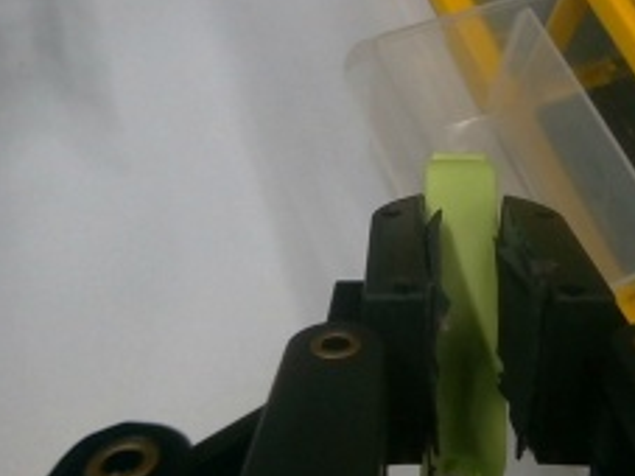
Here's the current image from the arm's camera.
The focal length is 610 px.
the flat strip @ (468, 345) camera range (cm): 8.4
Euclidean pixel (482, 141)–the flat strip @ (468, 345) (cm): 23.4
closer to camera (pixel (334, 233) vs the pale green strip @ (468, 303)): pale green strip @ (468, 303)
